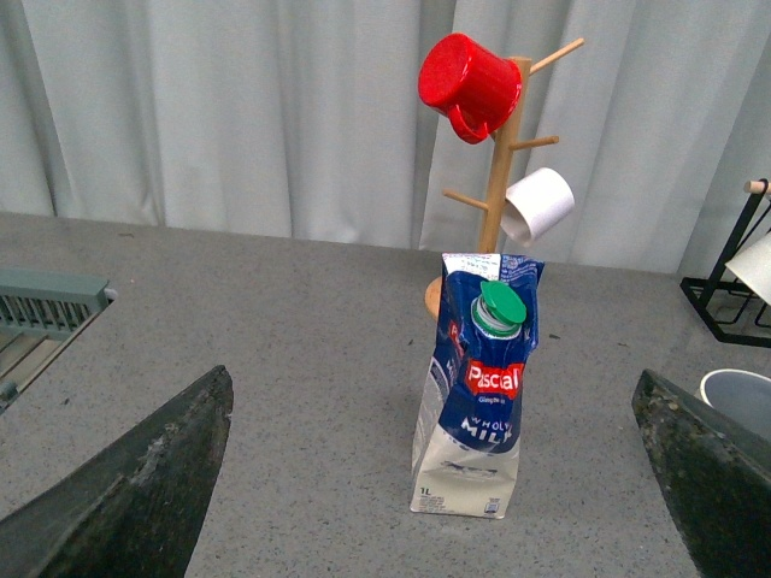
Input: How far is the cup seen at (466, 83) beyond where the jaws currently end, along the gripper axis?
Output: I'd say 36.3 centimeters.
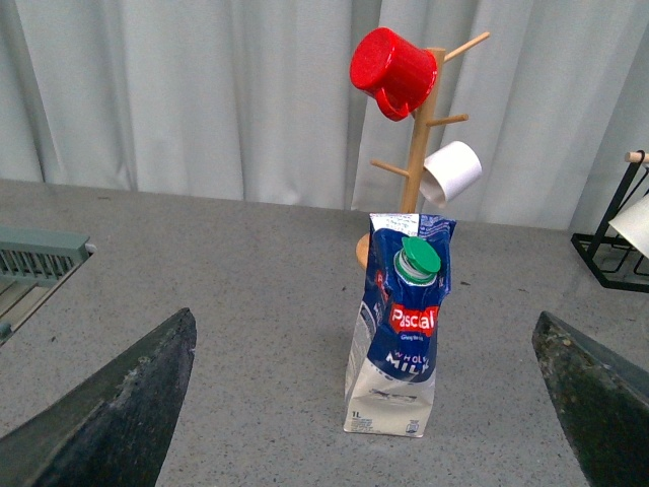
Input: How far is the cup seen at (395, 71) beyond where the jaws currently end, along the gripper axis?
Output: I'd say 36.4 centimeters.
